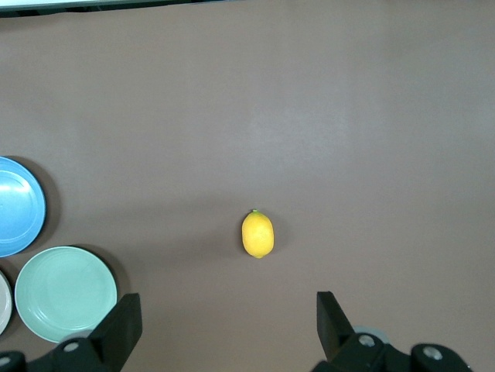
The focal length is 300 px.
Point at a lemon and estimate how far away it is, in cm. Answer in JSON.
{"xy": [258, 239], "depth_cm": 56.2}
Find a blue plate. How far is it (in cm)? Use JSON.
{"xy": [23, 205], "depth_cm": 58.5}
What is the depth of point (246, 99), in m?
0.587
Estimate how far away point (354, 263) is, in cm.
62.0
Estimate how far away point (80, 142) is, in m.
0.589
